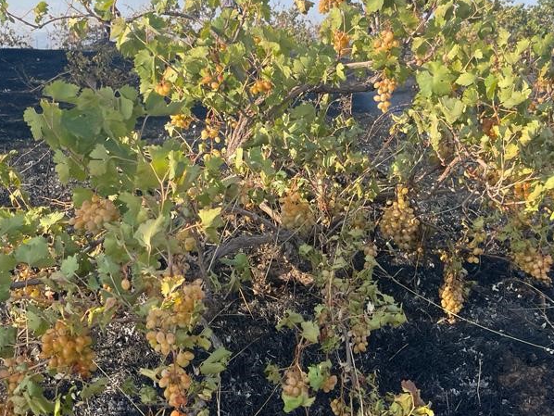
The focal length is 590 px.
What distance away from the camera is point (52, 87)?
1499mm

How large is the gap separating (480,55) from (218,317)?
162 centimetres

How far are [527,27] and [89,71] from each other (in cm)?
536

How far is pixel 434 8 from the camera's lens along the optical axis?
2659 mm

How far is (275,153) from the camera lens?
9.17 ft

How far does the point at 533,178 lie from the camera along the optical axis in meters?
2.40

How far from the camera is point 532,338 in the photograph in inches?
109

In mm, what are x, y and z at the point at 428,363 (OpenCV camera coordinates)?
(664, 677, 2586)

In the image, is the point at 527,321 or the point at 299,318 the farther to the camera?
the point at 527,321

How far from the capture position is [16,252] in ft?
4.86

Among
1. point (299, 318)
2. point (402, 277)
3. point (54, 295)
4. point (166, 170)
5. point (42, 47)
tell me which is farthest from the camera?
point (42, 47)

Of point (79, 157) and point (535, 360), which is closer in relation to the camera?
point (79, 157)

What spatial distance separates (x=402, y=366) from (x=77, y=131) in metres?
1.71

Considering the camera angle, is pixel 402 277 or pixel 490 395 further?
pixel 402 277

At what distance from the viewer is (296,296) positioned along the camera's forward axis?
2.90 m

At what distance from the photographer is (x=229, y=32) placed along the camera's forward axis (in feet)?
8.51

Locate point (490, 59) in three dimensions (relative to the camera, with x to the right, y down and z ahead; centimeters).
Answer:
(97, -67, 257)

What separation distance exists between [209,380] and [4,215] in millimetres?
953

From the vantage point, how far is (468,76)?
226 cm

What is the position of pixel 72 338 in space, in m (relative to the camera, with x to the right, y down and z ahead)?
(-0.48, 0.31, 1.46)

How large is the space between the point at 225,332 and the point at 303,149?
0.88m

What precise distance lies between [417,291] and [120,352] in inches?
58.0

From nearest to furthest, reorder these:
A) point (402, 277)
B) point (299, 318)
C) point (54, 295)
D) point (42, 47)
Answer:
1. point (299, 318)
2. point (54, 295)
3. point (402, 277)
4. point (42, 47)
